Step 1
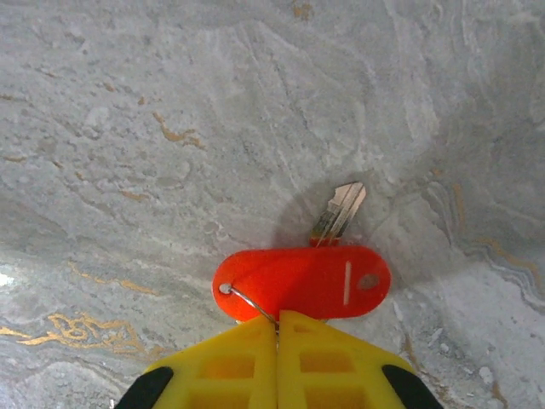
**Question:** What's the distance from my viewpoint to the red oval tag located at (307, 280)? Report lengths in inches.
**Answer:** 3.6

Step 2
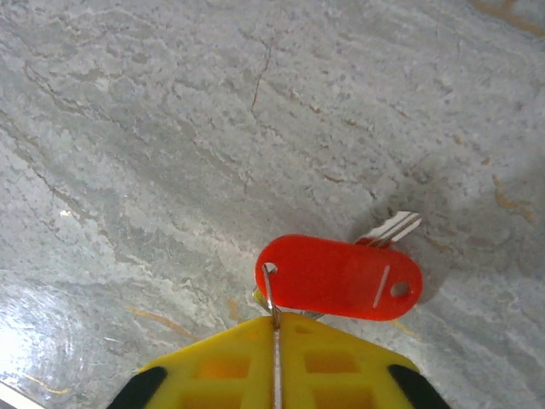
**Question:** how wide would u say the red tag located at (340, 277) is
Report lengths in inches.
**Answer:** 0.8

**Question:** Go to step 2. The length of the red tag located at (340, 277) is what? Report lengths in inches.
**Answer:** 1.9

